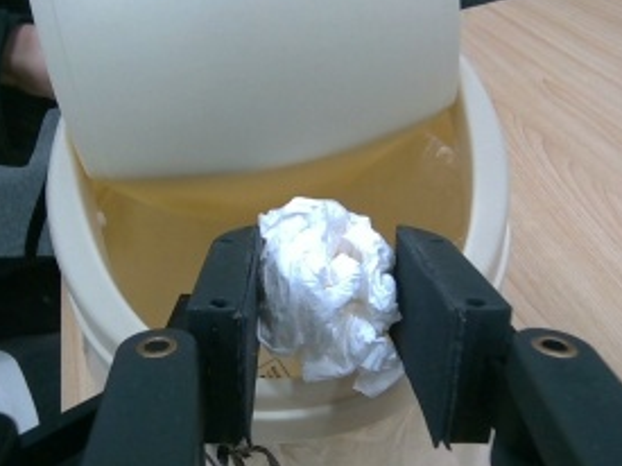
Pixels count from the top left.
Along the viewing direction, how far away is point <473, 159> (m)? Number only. 0.122
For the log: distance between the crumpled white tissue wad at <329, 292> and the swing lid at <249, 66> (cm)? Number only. 5.3
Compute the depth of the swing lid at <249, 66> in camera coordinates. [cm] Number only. 10.7
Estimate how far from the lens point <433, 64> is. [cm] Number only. 11.8
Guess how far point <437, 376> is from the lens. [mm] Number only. 79
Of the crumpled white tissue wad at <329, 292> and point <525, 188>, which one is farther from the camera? point <525, 188>
